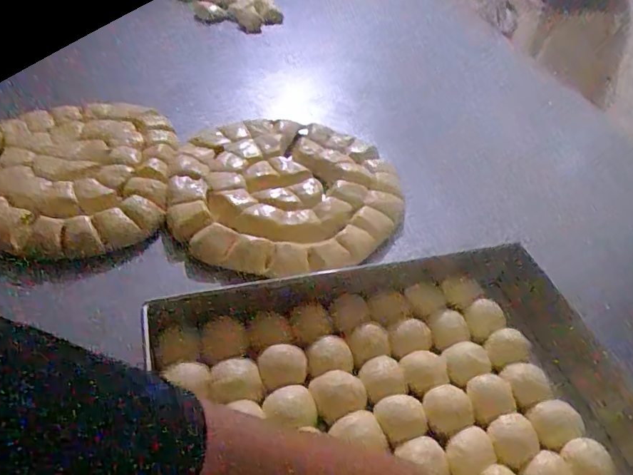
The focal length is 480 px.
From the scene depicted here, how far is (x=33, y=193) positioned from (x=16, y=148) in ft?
0.357

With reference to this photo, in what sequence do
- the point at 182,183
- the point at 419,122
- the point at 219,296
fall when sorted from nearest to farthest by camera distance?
the point at 219,296 → the point at 182,183 → the point at 419,122

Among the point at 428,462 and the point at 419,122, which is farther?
the point at 419,122

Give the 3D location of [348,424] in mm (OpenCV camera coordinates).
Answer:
(27, 159, 407)

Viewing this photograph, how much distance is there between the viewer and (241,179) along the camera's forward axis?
636 millimetres

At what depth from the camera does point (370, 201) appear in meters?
0.632

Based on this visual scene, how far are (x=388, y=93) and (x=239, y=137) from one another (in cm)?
35.1

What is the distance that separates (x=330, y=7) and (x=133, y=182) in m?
0.311

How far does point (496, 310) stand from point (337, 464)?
24.0cm

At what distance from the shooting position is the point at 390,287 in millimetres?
504

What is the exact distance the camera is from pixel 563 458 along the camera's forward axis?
0.405m

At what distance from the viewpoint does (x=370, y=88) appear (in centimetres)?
87.2

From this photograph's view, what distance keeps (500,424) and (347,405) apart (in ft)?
0.446

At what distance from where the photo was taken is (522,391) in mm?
445

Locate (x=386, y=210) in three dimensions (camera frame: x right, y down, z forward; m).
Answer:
(0.091, -0.035, 0.627)

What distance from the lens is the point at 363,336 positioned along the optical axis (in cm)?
46.5

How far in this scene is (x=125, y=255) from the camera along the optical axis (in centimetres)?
53.4

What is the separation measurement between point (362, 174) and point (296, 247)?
7.54 inches

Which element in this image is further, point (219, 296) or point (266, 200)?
point (266, 200)

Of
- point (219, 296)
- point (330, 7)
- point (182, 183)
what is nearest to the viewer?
point (219, 296)

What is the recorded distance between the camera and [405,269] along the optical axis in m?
0.496

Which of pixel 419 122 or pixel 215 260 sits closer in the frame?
pixel 215 260

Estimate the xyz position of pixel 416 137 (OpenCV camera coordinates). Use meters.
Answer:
(0.227, -0.227, 1.086)
